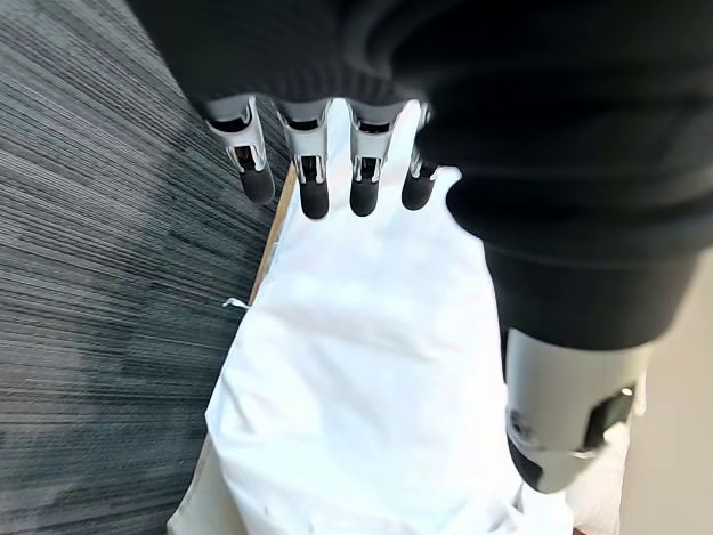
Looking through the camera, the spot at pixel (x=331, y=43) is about 7.1 centimetres away.
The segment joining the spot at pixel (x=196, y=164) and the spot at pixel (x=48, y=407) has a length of 48.4 centimetres.
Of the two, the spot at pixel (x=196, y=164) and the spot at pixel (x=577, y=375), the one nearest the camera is the spot at pixel (x=577, y=375).
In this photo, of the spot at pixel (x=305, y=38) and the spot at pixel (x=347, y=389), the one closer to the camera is the spot at pixel (x=305, y=38).
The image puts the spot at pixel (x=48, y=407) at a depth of 56.5 centimetres.
